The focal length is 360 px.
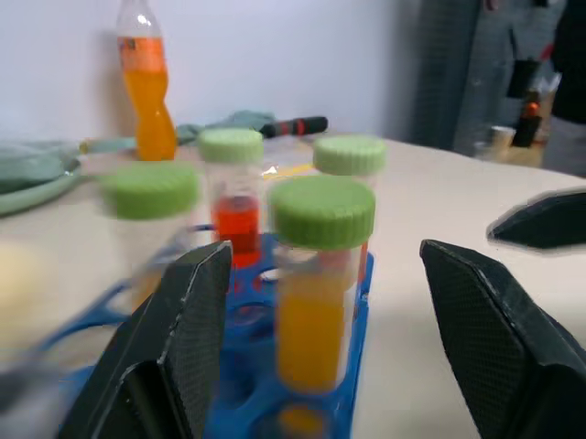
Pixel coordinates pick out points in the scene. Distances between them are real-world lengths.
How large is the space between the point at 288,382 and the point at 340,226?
0.235ft

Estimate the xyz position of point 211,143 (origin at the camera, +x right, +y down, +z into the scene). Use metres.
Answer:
(-0.042, -0.040, 0.188)

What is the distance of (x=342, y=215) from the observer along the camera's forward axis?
106 mm

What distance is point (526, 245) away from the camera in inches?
6.70

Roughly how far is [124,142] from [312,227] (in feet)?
1.433

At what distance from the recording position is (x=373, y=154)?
0.562 ft

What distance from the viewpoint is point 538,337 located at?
2.37 inches

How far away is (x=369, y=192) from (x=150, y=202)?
0.256 ft

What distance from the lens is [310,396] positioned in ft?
0.454

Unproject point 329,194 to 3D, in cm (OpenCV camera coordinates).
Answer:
(1.2, -0.9, 11.7)

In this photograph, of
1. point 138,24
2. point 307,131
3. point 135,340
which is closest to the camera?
point 135,340

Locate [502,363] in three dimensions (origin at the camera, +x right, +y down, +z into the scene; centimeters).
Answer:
(3.7, 2.6, 6.4)

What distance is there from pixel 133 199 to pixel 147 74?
468mm

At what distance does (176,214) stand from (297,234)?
0.056m

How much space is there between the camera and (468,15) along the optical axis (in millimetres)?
981

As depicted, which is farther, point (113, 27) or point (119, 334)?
point (113, 27)

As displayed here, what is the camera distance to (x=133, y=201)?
0.422 feet

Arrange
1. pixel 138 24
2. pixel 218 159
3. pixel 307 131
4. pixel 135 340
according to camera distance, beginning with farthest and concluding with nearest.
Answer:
pixel 307 131, pixel 138 24, pixel 218 159, pixel 135 340

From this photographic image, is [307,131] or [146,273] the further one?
[307,131]

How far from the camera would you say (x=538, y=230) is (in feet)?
0.544

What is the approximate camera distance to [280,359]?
0.139 metres

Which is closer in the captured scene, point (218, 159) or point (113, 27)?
point (218, 159)
